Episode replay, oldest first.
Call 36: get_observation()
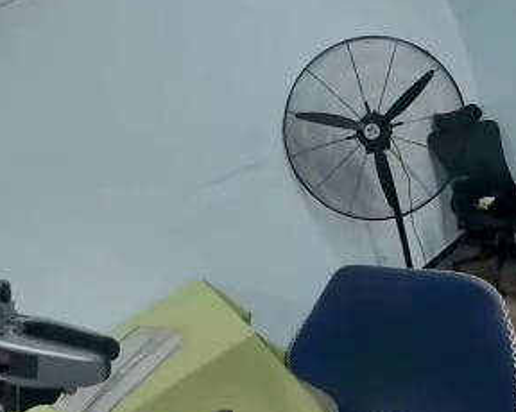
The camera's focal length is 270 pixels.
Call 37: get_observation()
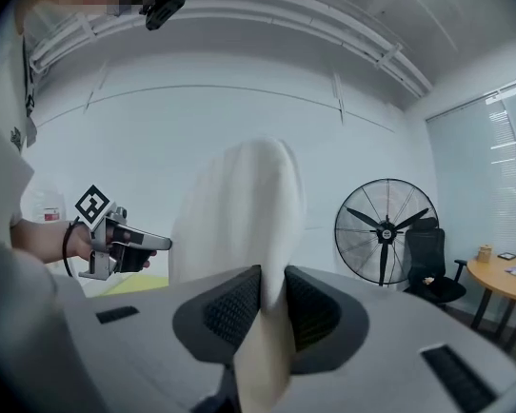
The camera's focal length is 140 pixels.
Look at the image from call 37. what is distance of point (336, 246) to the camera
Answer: 106.0 centimeters.
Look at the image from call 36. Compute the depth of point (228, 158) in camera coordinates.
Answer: 118.8 centimeters.
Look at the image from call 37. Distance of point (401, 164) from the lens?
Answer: 120.1 centimeters.
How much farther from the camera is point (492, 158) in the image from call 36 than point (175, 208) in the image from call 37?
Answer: 57.9 centimeters.
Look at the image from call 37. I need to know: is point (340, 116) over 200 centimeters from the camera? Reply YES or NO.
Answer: NO.
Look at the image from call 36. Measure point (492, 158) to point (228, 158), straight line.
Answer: 170.6 centimeters.
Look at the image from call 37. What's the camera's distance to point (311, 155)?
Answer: 103.8 centimeters.
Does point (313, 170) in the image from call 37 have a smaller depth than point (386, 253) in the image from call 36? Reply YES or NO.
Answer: YES.
